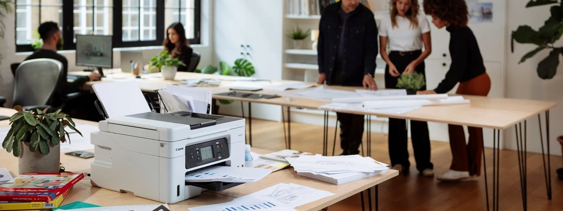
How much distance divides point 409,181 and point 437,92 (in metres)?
0.79

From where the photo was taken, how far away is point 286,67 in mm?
7234

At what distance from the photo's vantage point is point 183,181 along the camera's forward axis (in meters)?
1.88

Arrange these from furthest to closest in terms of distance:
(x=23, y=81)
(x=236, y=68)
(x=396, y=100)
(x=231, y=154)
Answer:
(x=236, y=68), (x=23, y=81), (x=396, y=100), (x=231, y=154)

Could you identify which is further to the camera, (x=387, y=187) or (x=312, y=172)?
(x=387, y=187)

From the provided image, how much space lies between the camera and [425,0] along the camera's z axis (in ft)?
14.3

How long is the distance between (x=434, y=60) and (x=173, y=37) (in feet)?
8.71

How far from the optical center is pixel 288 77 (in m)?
7.34

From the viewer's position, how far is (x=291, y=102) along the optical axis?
403 cm

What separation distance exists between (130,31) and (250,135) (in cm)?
238

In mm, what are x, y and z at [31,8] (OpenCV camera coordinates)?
(-2443, -951, 5918)

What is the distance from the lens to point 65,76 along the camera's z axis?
4.98 meters

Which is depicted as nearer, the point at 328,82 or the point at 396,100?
the point at 396,100

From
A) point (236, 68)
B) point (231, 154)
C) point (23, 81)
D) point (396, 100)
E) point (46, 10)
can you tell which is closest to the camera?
point (231, 154)

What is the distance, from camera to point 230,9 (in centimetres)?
762

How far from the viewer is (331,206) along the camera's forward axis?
3947 mm

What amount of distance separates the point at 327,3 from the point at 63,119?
4.94 m

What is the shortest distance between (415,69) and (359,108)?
1.31 metres

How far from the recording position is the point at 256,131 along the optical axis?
268 inches

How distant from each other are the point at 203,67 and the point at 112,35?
2.14 m

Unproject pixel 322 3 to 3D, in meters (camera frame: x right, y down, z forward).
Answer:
(0.46, -1.14, 6.79)

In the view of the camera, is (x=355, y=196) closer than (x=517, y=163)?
Yes

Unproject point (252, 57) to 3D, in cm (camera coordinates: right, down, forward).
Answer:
(-36, -59, 750)
